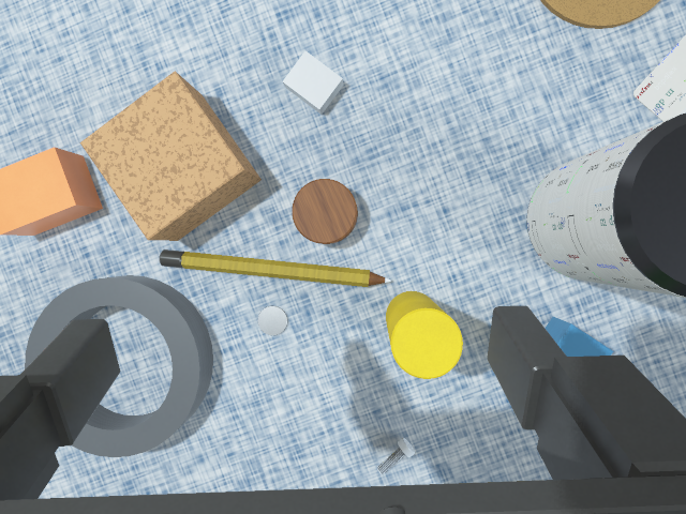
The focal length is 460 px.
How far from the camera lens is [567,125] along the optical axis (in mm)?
283

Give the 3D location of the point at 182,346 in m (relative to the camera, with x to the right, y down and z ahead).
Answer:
(-0.096, 0.054, 0.277)

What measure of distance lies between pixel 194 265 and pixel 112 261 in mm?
60

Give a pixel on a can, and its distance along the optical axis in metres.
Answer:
(619, 213), 0.180 metres

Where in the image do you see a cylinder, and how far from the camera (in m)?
(325, 211), 0.273 m

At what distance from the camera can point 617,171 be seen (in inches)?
7.17

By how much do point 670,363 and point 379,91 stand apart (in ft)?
0.80

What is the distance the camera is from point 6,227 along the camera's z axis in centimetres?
27.8

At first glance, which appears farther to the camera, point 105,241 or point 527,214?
point 105,241

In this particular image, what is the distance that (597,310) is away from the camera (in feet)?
0.94

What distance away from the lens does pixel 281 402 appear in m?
0.30

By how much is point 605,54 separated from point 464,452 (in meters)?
0.26

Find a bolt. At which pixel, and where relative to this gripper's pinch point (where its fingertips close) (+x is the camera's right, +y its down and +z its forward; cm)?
(397,455), offset (4.5, 10.0, 15.8)

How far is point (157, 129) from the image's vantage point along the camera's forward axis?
0.840 feet

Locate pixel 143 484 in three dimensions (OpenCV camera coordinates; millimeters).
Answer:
(-132, 150, 306)

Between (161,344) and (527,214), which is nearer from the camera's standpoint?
(527,214)

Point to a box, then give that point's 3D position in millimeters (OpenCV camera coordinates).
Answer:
(170, 160), at (-95, -54, 256)

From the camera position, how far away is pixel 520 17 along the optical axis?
11.16 inches

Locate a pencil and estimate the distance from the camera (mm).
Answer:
(270, 268), 287 mm

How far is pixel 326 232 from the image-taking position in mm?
273

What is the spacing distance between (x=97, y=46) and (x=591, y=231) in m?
0.31

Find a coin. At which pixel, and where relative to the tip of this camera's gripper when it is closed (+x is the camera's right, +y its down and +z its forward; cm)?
(272, 320), offset (-3.4, 1.7, 16.7)
